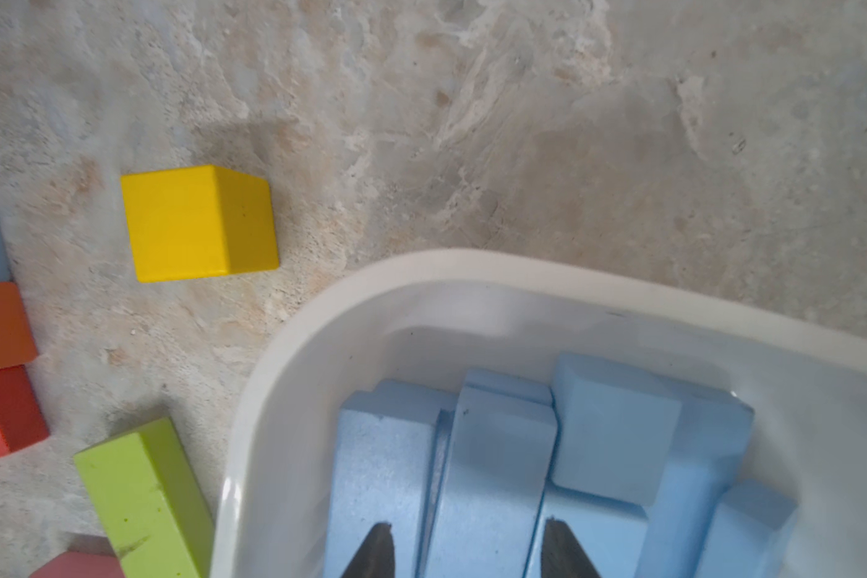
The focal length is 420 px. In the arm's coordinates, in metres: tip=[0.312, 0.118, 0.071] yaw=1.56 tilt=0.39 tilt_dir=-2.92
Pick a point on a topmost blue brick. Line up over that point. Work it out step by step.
Topmost blue brick: at (488, 476)
Where the gripper would land: (479, 477)
Error right in the picture ≈ 0.002 m
Error up in the picture ≈ 0.000 m
Picture right, in the arm's axes = (cos(yaw), sin(yaw)) = (cos(1.56), sin(1.56)) = (0.011, 1.000)
Picture up, in the arm's axes = (-sin(yaw), cos(yaw)) = (-1.000, 0.011)
Move = error right × picture right + error up × picture up = 0.002 × (0.011, 1.000) + 0.000 × (-1.000, 0.011) = (0.000, 0.002) m
Target = tip + move = (0.312, 0.118) + (0.000, 0.002) = (0.312, 0.120) m
Length of the move = √(0.000² + 0.002²) = 0.002 m
Already lined up (within 0.02 m)? 0.002 < 0.02, so yes
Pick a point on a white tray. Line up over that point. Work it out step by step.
White tray: at (290, 358)
Where the gripper would land: (479, 477)
Error right in the picture ≈ -0.037 m
Error up in the picture ≈ 0.040 m
Picture right, in the arm's axes = (cos(yaw), sin(yaw)) = (cos(1.56), sin(1.56)) = (0.011, 1.000)
Picture up, in the arm's axes = (-sin(yaw), cos(yaw)) = (-1.000, 0.011)
Move = error right × picture right + error up × picture up = -0.037 × (0.011, 1.000) + 0.040 × (-1.000, 0.011) = (-0.040, -0.037) m
Target = tip + move = (0.312, 0.118) + (-0.040, -0.037) = (0.272, 0.081) m
Length of the move = √((-0.040)² + (-0.037)²) = 0.054 m
Already lined up (within 0.02 m)? 0.054 ≥ 0.02, so no
